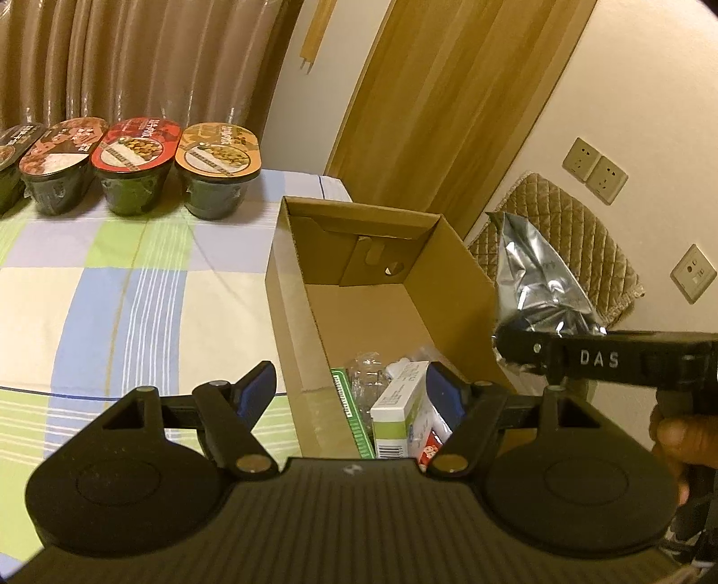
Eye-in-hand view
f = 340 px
Measured from the camera, the spot at pixel column 399, row 53 is 0.51 m away.
Measured from the camera, the spot at pixel column 100, row 213 is 0.39 m away.
Measured from the camera, the spot at pixel column 69, row 312 is 0.28 m away.
Measured from the camera, the spot at pixel column 620, row 128 is 0.51 m away.
Measured from the camera, the spot at pixel column 519, row 65 is 0.58 m away.
